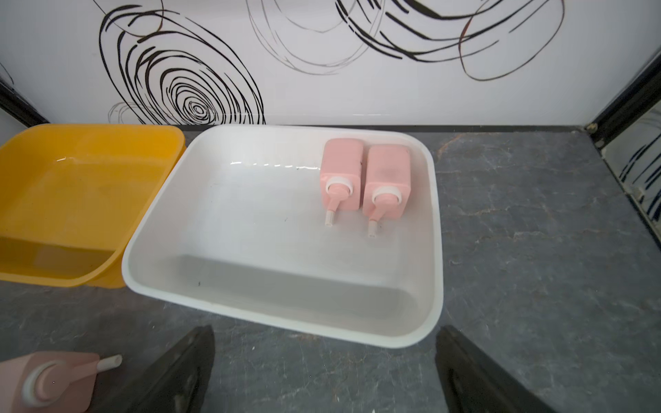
Checking the white tray near (285, 321) against the spot at (206, 134), the one with less depth is the white tray near (285, 321).
Checking the spot at (286, 82) against the spot at (386, 260), the one with less depth is the spot at (386, 260).
Checking the spot at (142, 225) against the spot at (183, 371), the one with less depth is the spot at (183, 371).
Checking the spot at (80, 95) against the spot at (449, 203), the one with less depth is the spot at (449, 203).
The distance from the spot at (142, 225) to the white tray near (285, 321) is 21.7 cm.
